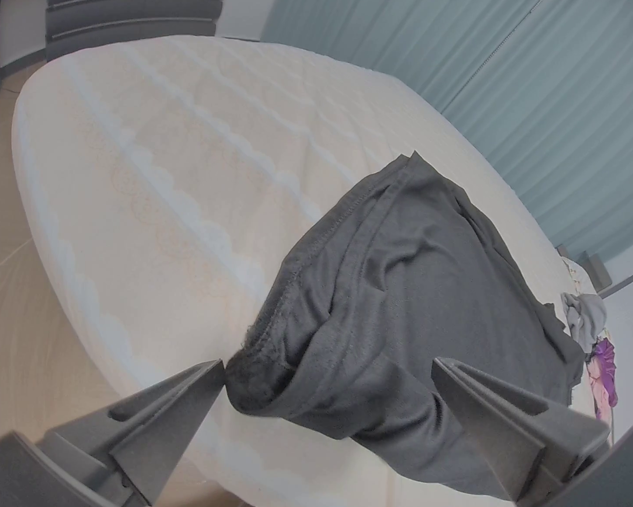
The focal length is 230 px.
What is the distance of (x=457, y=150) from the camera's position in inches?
24.38

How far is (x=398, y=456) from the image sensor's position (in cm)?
9.9

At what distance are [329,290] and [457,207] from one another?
0.263 meters

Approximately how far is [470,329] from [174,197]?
0.260 metres

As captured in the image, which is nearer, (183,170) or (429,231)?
(183,170)

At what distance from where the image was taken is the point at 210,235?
129 millimetres

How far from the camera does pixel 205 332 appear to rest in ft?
0.343

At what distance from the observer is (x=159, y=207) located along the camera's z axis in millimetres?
122

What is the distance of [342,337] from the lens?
0.398 ft

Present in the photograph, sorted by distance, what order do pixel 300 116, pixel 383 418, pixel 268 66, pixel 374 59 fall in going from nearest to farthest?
pixel 383 418
pixel 300 116
pixel 268 66
pixel 374 59

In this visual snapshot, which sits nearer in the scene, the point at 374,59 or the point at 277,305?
the point at 277,305

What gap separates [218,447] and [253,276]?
0.092 metres

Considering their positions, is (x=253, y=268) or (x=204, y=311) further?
(x=253, y=268)

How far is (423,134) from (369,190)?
0.410 meters

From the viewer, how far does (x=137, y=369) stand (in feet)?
0.280

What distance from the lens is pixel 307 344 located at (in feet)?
0.389

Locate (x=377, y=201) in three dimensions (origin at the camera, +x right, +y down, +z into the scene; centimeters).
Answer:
(5.9, -5.0, 21.1)

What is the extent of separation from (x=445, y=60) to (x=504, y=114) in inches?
19.37

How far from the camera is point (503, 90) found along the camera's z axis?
2.956ft

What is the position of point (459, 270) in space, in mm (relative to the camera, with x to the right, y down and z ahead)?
(154, 18, 217)

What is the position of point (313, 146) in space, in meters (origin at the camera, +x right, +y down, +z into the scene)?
(-0.004, -0.112, 0.225)

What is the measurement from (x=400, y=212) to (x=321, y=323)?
14.6 centimetres

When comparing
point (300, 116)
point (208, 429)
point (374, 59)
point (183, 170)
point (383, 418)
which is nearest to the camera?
point (208, 429)
